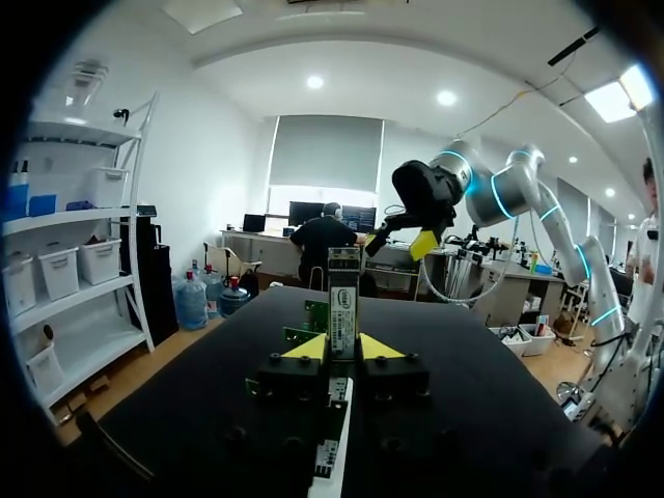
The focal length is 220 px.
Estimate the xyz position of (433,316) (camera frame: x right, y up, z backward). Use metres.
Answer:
(0.269, -0.187, -0.587)

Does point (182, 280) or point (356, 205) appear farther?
point (356, 205)

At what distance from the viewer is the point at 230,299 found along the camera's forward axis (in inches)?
57.18

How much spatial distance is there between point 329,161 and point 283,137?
855mm

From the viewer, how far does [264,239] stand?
2.455 meters

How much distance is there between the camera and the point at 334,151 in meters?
2.913

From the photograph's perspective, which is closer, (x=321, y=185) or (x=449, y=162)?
(x=449, y=162)

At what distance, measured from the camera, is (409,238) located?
2871 mm

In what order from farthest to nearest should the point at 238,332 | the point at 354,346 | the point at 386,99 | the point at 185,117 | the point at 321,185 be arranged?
1. the point at 321,185
2. the point at 386,99
3. the point at 185,117
4. the point at 238,332
5. the point at 354,346

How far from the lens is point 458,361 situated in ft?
1.193

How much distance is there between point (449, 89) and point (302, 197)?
245.8 cm

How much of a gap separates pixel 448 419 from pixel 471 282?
2176 millimetres

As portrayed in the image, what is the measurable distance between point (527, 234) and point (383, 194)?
7.525ft

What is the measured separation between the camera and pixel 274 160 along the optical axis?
301.0 centimetres

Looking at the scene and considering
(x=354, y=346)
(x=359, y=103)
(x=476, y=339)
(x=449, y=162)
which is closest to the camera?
(x=354, y=346)

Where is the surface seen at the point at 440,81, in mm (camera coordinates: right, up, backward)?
(1011, 1772, -1550)

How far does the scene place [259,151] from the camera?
9.852 ft

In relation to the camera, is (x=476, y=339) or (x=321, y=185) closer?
(x=476, y=339)

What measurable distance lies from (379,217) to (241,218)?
6.636ft

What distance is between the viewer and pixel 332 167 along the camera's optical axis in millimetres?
2953

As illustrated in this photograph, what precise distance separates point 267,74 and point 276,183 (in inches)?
65.45

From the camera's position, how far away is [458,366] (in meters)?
0.345

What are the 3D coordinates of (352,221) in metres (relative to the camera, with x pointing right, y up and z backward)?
(0.132, 0.424, -2.864)
